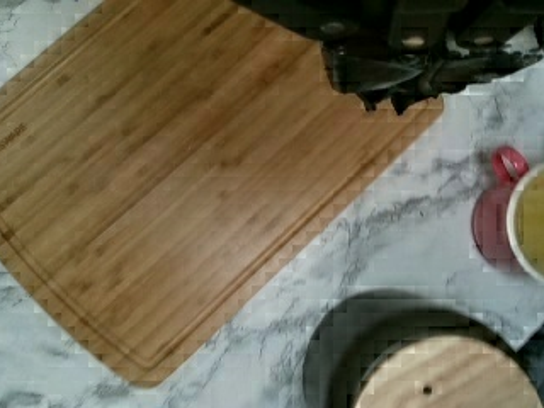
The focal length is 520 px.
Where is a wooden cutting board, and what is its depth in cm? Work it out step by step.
Location: (169, 153)
Opposite edges: (73, 29), (292, 257)
Apparent span = sqrt((292 - 73)^2 + (257 - 29)^2) = 316 px
Actual span: about 29.8 cm
Depth = focal length * actual span / apparent span = 520 * 29.8 / 316 = 49.0 cm
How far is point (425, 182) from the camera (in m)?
0.532
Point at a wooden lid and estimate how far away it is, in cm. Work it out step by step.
Location: (449, 371)
Opposite edges: (374, 372), (522, 372)
Apparent span = 522 - 374 = 148 px
Actual span: about 10.6 cm
Depth = focal length * actual span / apparent span = 520 * 10.6 / 148 = 37.2 cm
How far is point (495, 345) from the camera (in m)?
0.375
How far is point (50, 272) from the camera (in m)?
0.477
